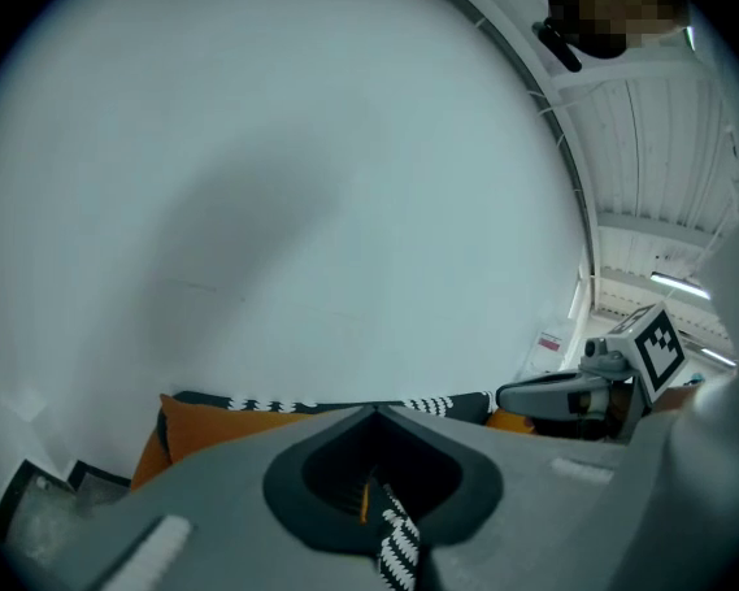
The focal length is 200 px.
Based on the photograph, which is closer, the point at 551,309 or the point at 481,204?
the point at 481,204

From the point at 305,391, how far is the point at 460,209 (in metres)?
0.807

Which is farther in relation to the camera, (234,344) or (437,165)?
(437,165)

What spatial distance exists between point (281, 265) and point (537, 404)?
1.644ft

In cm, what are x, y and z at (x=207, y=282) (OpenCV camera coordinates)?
(-36.2, -3.4, 36.5)

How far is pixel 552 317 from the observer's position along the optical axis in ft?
4.173

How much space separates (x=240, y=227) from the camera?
1.246 feet

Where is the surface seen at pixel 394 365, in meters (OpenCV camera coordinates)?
(0.086, 0.244, 0.650)

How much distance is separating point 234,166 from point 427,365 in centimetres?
86.9

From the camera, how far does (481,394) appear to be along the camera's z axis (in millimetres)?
991

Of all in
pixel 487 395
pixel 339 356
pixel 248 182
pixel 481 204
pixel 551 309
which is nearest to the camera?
pixel 248 182

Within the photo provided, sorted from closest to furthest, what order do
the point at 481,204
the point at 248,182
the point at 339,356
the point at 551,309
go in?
1. the point at 248,182
2. the point at 339,356
3. the point at 481,204
4. the point at 551,309

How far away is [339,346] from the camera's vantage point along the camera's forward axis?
54.3cm

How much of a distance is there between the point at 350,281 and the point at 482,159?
0.774m

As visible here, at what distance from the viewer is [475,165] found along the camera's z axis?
661mm

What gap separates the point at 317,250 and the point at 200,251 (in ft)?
0.882

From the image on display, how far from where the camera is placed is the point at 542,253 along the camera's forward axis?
1.090 meters

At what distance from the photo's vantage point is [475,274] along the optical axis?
0.761 metres

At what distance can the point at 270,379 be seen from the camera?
46.7cm

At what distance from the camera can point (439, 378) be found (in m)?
0.787

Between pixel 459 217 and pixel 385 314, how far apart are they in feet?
1.487

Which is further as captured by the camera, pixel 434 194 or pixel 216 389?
pixel 434 194

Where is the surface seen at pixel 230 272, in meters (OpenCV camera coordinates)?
(-0.311, -0.056, 0.387)
